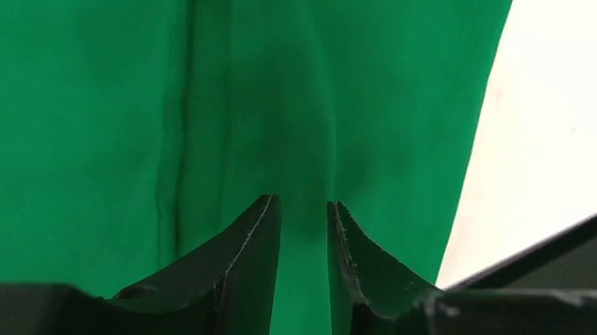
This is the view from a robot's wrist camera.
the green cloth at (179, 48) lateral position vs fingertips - Left: 1.6 in
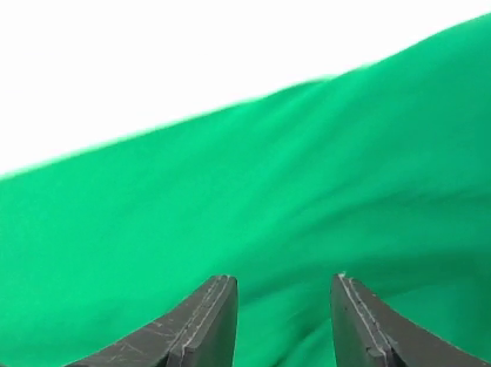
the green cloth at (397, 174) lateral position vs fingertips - Right: 2.3 in
